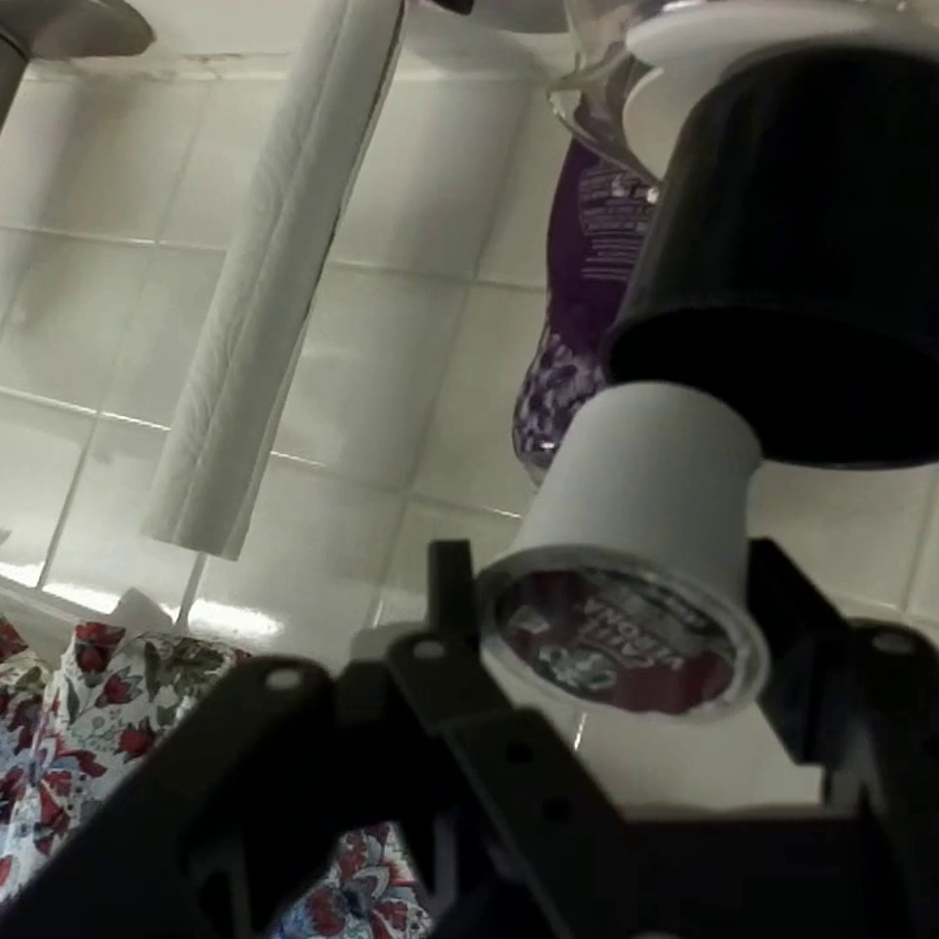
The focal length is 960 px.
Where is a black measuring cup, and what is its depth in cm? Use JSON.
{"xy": [814, 298], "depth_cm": 17.0}
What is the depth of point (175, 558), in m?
0.510
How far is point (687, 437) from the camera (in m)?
0.159
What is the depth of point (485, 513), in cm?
43.7
